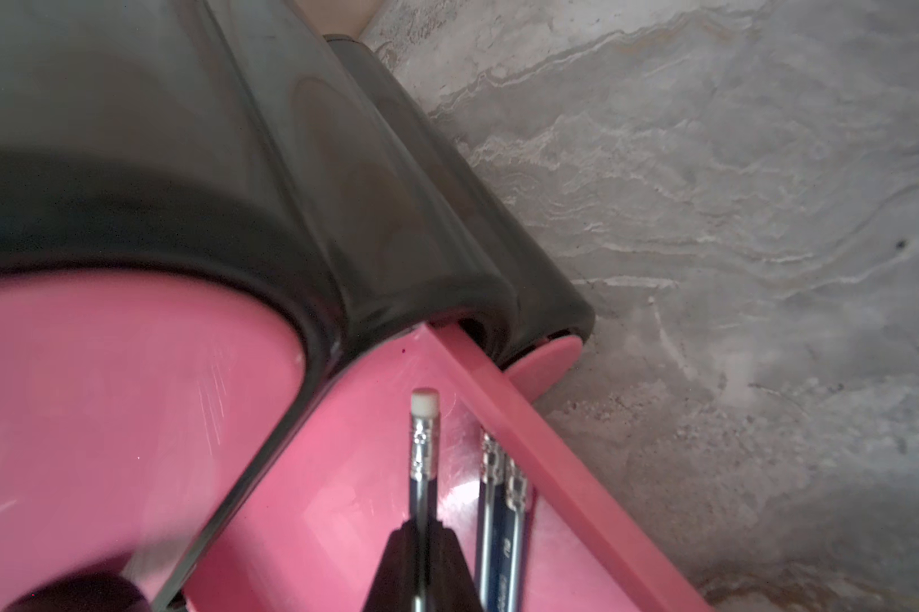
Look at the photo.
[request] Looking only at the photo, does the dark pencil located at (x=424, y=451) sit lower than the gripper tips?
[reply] No.
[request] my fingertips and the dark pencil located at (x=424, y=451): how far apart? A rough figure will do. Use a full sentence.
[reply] The dark pencil located at (x=424, y=451) is located 3 cm from the end effector's fingertips.
